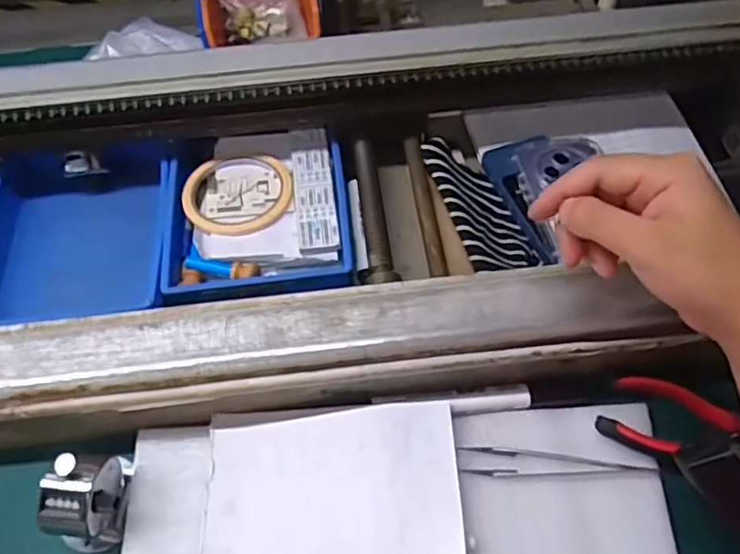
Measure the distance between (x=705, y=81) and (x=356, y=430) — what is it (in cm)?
130.3

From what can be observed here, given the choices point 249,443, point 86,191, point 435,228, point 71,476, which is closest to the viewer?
point 71,476

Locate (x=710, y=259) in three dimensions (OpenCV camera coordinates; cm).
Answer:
(15.2, -0.8, 26.9)

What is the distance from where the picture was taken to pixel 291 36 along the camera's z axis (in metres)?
0.644

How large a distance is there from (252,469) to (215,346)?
7.7 centimetres

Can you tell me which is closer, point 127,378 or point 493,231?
point 127,378

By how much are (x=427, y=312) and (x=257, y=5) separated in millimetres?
449

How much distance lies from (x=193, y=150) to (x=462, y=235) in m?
0.264

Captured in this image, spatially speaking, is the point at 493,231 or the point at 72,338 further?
the point at 493,231

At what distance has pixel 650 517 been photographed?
345mm

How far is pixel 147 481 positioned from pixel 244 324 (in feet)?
0.364

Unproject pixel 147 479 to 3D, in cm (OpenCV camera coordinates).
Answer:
(-13.3, 12.1, 36.2)

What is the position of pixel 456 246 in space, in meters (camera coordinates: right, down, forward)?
(0.070, -0.025, 0.493)

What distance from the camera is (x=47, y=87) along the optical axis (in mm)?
507

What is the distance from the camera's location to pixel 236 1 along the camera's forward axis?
25.02 inches

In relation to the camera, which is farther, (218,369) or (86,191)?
(86,191)

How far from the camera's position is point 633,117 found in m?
0.662

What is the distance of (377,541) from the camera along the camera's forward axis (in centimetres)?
33.4

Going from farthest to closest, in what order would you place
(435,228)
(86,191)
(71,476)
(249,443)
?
1. (86,191)
2. (435,228)
3. (249,443)
4. (71,476)

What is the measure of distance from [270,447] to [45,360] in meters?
0.139

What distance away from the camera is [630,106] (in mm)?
660

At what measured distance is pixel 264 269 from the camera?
504 mm

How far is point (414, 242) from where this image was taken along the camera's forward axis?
0.530 meters
